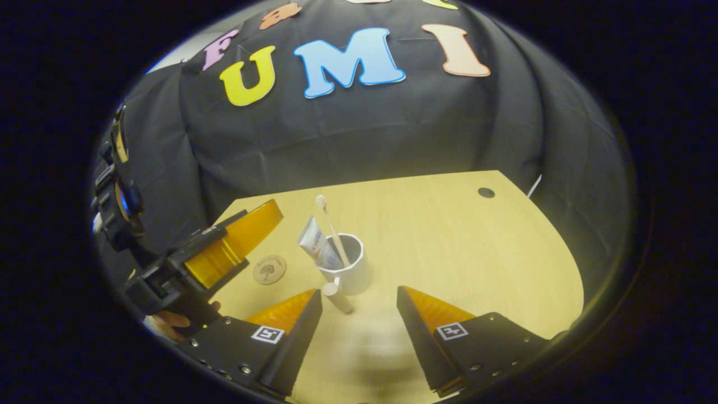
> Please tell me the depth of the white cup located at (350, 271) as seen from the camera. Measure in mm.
approximately 241 mm
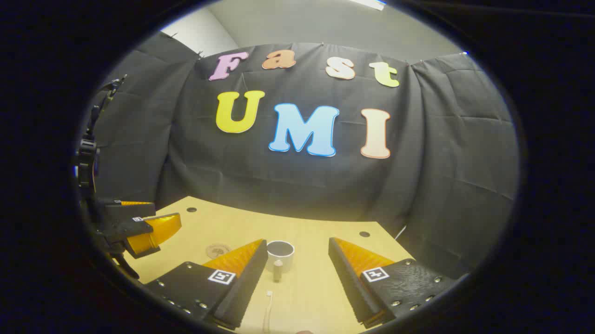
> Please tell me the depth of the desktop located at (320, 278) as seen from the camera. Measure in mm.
approximately 332 mm
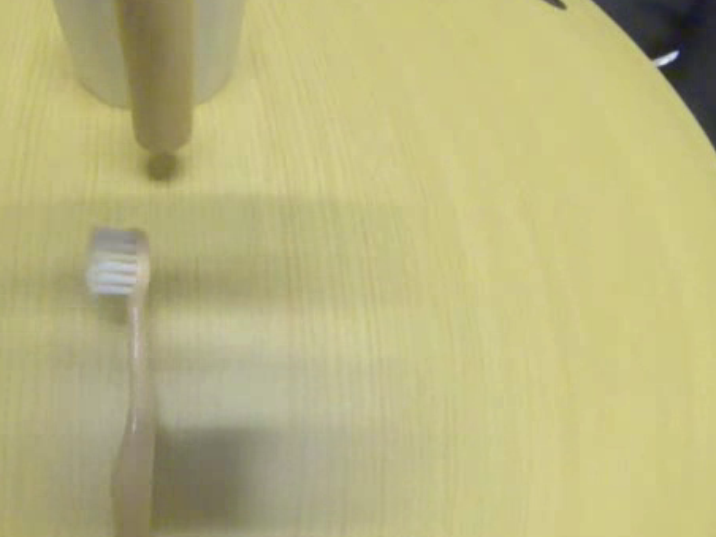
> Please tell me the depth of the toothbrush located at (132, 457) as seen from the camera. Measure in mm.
approximately 144 mm
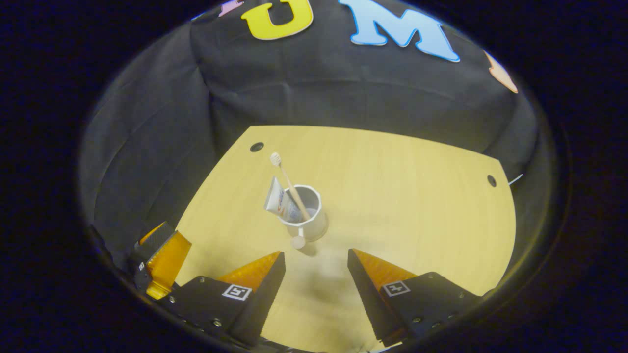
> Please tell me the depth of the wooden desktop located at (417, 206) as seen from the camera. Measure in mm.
approximately 308 mm
